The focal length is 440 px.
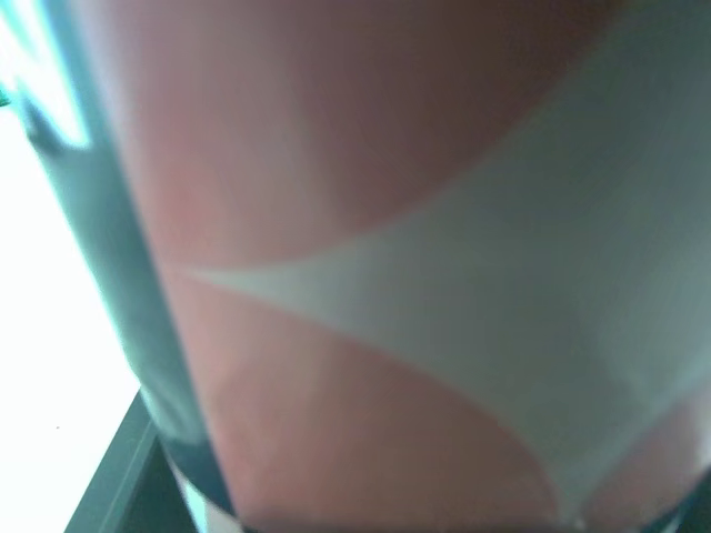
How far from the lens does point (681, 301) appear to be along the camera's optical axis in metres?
0.065

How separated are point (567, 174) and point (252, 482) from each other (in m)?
0.071

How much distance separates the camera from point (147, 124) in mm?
53

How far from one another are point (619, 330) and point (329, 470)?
0.165ft

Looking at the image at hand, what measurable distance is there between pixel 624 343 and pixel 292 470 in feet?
0.186

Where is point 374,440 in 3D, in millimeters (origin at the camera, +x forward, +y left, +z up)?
(68, -3, -27)

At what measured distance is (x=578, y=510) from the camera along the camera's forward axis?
83mm

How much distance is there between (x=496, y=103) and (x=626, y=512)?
9.0 centimetres

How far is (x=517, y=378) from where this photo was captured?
0.211 ft

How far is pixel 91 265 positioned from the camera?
0.073 metres

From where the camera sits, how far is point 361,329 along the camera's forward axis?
6.0cm

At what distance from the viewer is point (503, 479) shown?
0.074m

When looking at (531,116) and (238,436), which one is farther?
(238,436)

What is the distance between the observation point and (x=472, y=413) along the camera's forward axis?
6.7 centimetres

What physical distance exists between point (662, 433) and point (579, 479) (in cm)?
1.8

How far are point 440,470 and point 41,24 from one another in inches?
3.28

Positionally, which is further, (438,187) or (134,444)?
(134,444)

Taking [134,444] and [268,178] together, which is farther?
[134,444]

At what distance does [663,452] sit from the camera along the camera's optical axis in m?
0.084

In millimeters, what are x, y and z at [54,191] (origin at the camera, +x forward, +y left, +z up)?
(69, 48, 12)

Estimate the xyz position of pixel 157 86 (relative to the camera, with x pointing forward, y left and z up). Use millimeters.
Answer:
(51, 23, 21)
